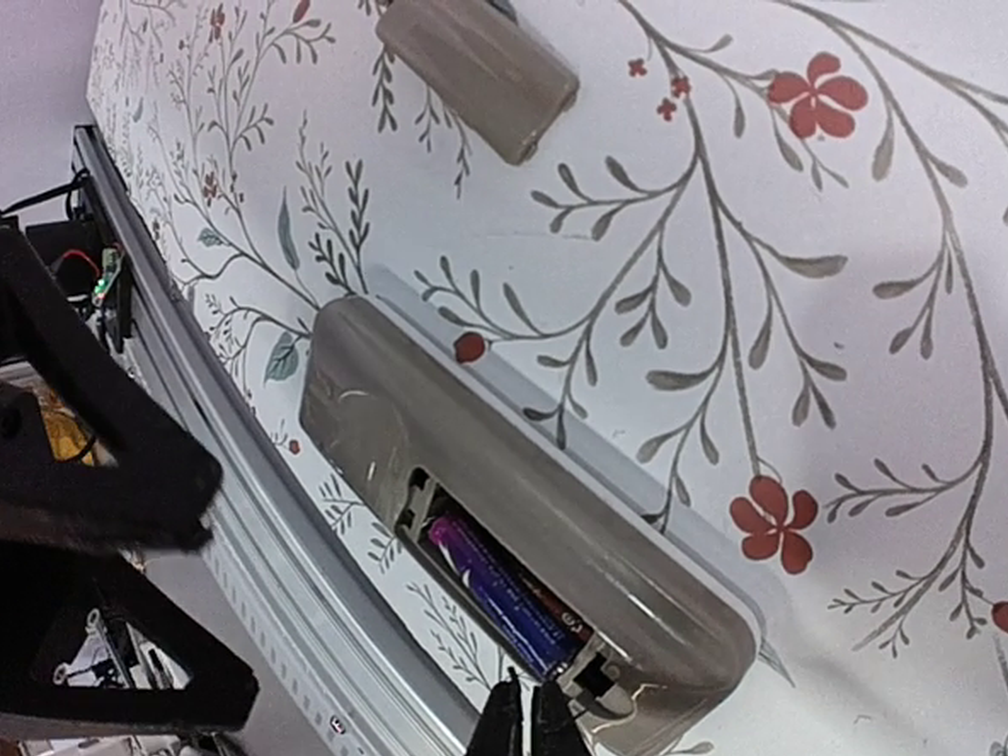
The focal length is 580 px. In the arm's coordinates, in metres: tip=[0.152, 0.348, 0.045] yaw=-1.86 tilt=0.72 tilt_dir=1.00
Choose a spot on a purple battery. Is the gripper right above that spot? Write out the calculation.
Purple battery: at (535, 634)
Going straight down, the gripper lands at: (574, 659)
Offset right in the picture ≈ -0.009 m
Offset up in the picture ≈ 0.003 m
Picture right, in the arm's axes = (cos(yaw), sin(yaw)) = (cos(-1.86), sin(-1.86)) = (-0.285, -0.958)
Picture up, in the arm's axes = (-sin(yaw), cos(yaw)) = (0.958, -0.285)
Move = offset right × picture right + offset up × picture up = -0.009 × (-0.285, -0.958) + 0.003 × (0.958, -0.285) = (0.005, 0.008) m
Target = tip + move = (0.152, 0.348) + (0.005, 0.008) = (0.157, 0.356) m
Distance to move = √(0.005² + 0.008²) = 0.009 m
Lined up (within 0.02 m)? 0.009 < 0.02, so yes
